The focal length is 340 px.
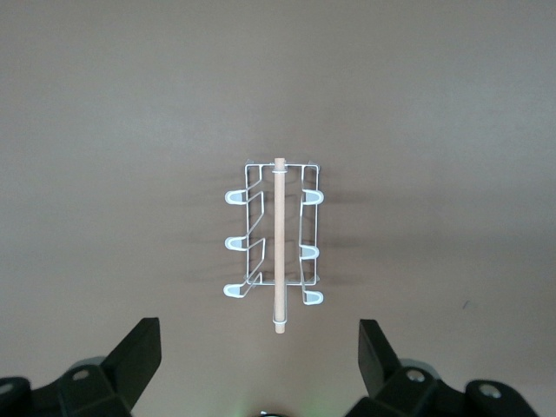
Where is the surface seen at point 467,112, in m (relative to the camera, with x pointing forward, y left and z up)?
(0.592, -0.332, 0.177)

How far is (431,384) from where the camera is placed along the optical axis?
0.332 ft

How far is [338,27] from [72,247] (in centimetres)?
64.2

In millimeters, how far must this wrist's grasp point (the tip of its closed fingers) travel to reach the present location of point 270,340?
549

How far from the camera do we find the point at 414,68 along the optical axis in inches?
22.92

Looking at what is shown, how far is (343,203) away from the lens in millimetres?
625

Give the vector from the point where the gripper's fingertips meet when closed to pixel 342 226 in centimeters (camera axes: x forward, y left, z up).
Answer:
(46.8, -12.7, 3.6)

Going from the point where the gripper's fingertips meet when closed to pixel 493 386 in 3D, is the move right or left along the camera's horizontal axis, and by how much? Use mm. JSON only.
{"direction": "right", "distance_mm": 73}

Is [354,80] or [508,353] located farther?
[508,353]

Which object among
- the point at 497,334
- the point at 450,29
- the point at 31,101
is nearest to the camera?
the point at 450,29

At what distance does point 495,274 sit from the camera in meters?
0.64

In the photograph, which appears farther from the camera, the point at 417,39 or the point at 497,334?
the point at 497,334

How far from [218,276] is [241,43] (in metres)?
0.43

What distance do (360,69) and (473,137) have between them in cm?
23.8

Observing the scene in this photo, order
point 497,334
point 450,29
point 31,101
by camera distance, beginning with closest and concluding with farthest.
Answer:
point 450,29, point 31,101, point 497,334

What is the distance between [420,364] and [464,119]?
48.2cm

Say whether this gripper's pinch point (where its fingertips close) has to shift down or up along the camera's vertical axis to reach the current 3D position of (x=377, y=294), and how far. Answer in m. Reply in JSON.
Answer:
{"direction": "down", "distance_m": 0.097}

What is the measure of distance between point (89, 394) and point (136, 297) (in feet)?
2.07

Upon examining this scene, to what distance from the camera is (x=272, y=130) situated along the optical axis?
60.7 cm

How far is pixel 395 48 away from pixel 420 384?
604 mm

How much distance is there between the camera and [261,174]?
61.7 centimetres

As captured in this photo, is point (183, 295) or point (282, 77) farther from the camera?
point (183, 295)

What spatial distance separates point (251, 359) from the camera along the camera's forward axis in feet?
2.25

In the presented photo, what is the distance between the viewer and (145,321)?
150 mm

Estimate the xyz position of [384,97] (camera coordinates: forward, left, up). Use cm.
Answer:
(59.2, -18.3, 20.2)

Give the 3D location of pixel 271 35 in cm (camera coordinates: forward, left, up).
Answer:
(58.0, 1.6, 30.7)

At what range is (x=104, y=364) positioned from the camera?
117 millimetres
